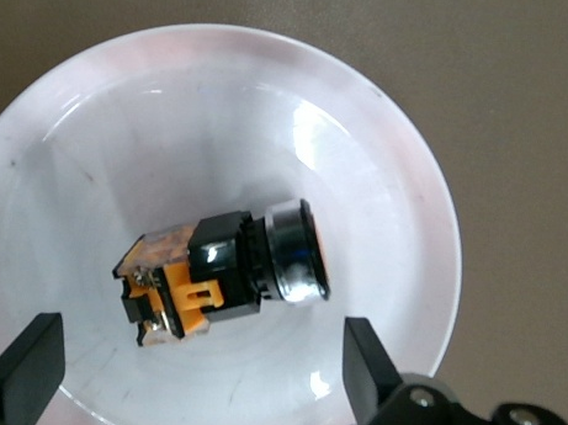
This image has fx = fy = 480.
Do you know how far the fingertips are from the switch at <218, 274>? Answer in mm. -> My estimate: 28 millimetres.
